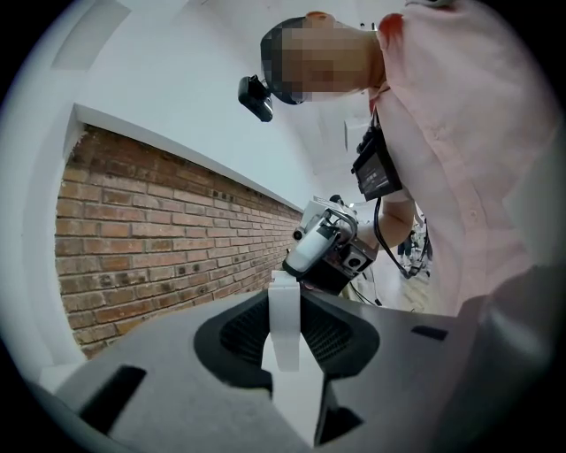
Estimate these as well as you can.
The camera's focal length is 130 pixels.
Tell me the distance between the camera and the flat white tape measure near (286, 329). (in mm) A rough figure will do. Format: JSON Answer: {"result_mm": 94}
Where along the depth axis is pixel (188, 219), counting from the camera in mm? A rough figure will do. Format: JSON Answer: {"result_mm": 572}
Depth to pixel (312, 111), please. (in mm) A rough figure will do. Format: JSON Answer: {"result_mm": 1826}
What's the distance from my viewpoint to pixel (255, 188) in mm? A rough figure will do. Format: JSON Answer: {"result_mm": 1009}
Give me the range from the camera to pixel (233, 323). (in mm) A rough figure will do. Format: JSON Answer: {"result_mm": 60}
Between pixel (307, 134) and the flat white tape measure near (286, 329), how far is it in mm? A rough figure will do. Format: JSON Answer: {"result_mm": 3126}
